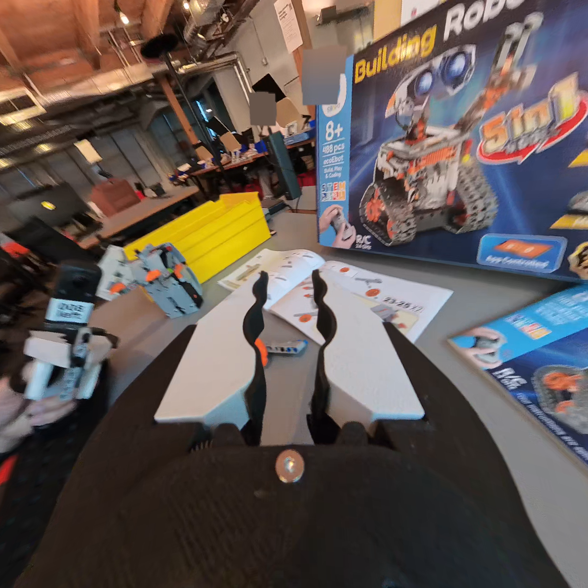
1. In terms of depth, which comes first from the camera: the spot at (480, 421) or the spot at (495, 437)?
the spot at (480, 421)
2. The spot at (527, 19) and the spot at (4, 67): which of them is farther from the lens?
the spot at (4, 67)
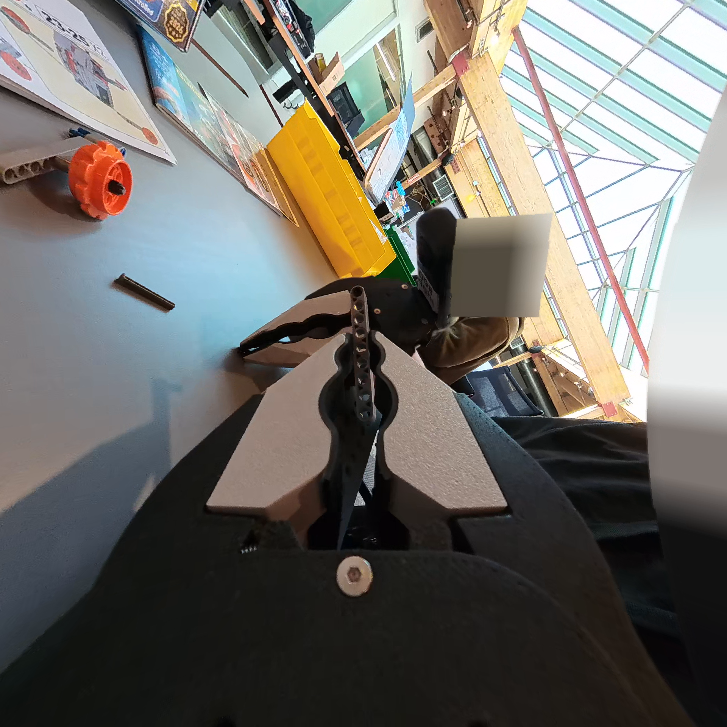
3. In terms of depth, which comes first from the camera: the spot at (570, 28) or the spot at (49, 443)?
the spot at (49, 443)
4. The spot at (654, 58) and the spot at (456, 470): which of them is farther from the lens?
the spot at (654, 58)
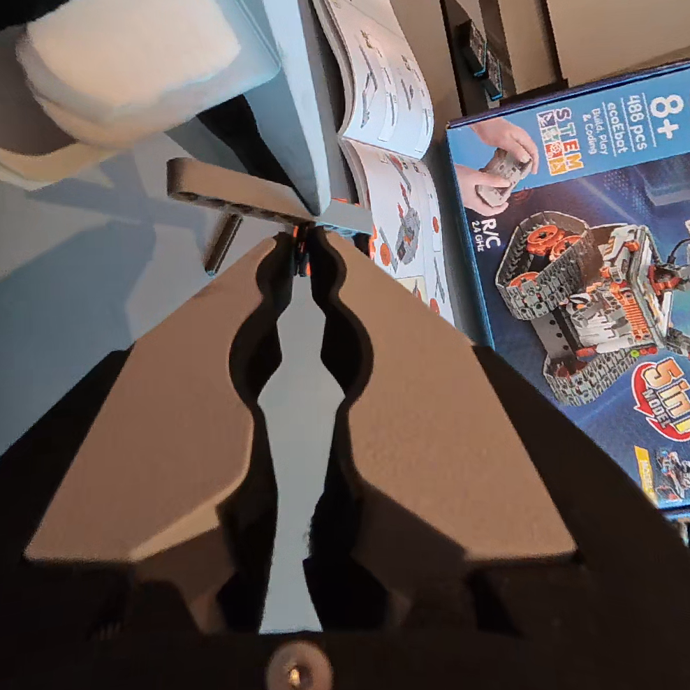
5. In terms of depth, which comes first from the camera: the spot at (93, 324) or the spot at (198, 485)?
the spot at (198, 485)
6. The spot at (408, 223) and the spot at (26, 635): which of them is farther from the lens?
the spot at (408, 223)
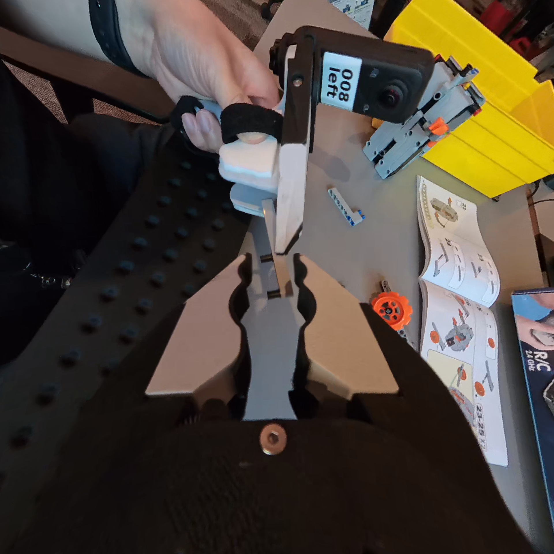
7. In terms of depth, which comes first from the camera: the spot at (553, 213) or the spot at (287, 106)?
the spot at (287, 106)
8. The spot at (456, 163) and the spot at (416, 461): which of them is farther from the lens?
the spot at (456, 163)
